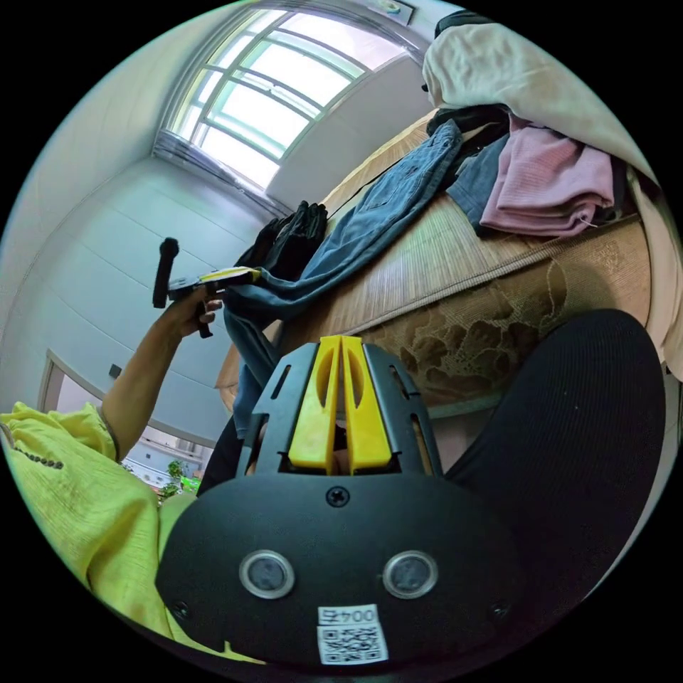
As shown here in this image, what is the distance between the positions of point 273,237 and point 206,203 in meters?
2.174

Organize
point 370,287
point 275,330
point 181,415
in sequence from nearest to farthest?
point 370,287 < point 275,330 < point 181,415

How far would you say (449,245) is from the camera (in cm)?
23.7

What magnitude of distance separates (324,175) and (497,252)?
2746 mm

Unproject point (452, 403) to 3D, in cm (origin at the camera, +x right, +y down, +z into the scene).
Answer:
(19.7, 9.8, 32.3)

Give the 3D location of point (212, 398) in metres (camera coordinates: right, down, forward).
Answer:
(-1.345, 0.503, 1.759)

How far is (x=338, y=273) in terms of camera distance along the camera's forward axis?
40.4cm

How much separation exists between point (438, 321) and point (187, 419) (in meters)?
2.234

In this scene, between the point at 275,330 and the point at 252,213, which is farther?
the point at 252,213

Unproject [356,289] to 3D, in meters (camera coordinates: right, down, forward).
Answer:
(0.024, -0.111, 0.366)

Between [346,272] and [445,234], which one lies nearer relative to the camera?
[445,234]

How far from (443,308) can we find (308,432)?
21.9cm

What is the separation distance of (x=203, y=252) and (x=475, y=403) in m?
2.824

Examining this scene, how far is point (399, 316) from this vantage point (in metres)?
0.264

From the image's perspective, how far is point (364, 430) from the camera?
69mm

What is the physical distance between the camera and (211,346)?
72.12 inches

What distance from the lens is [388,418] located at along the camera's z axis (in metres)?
0.073

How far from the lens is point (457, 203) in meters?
0.248

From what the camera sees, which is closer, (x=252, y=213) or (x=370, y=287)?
(x=370, y=287)

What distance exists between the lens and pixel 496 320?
0.188 metres

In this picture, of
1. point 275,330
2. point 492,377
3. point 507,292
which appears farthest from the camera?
point 275,330

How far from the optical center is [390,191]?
0.438 m

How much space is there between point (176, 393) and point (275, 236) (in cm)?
170.7
